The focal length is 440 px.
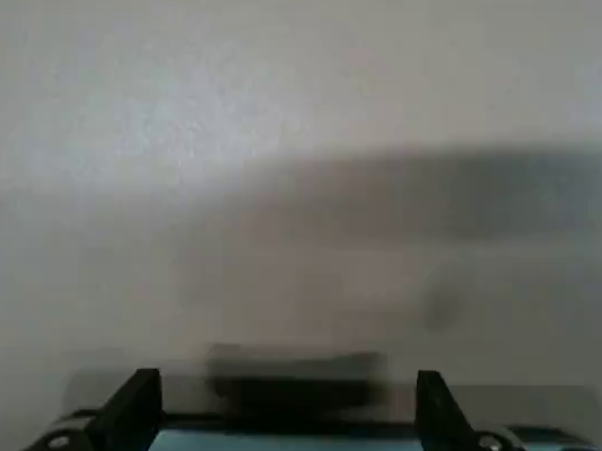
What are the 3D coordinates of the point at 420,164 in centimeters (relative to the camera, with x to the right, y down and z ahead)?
(4.1, -2.1, 14.8)

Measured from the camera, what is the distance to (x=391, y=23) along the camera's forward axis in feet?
0.47

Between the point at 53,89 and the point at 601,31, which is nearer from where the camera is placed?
the point at 601,31

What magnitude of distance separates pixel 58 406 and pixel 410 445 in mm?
137

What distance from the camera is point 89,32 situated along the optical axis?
153 mm

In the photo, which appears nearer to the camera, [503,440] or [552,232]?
[503,440]

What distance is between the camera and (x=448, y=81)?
0.14 meters

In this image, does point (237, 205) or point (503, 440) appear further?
point (237, 205)

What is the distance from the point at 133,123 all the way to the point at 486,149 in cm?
12.1

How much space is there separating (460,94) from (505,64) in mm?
17

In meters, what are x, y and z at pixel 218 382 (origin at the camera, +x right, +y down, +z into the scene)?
(-0.031, 0.060, 0.165)

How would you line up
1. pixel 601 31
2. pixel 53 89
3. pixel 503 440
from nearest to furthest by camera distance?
pixel 503 440, pixel 601 31, pixel 53 89

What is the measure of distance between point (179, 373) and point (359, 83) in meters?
0.12

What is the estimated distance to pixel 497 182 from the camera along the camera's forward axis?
146 mm

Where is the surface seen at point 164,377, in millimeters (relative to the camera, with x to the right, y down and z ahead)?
(-52, 58, 167)

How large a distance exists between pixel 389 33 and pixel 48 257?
0.15 metres

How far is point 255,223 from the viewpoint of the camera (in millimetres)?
156

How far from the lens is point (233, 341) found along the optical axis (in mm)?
163

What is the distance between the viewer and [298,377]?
0.530 feet

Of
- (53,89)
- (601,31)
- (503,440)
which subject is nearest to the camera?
(503,440)

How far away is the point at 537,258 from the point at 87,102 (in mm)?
166

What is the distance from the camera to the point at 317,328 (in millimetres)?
159

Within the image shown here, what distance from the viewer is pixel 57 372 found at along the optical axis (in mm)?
172
